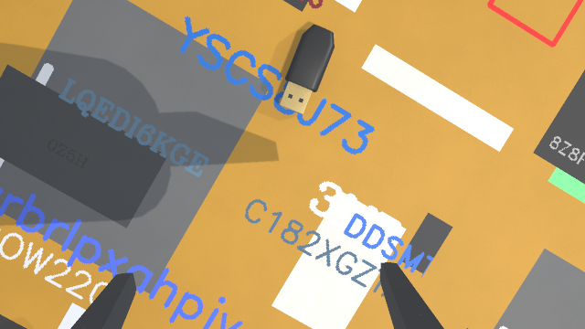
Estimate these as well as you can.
**Question:** I want to touch the plug. How should I move, in my own frame, in m?
**Answer:** right 0.020 m, then up 0.043 m, then forward 0.094 m

**Question:** Left/right offset of the surface at (427, 228) with respect to the end effector, in m?
**Answer:** right 0.080 m

**Question:** In this image, how far are the gripper's fingertips from the surface at (518, 206), in m?
**Answer:** 0.149 m

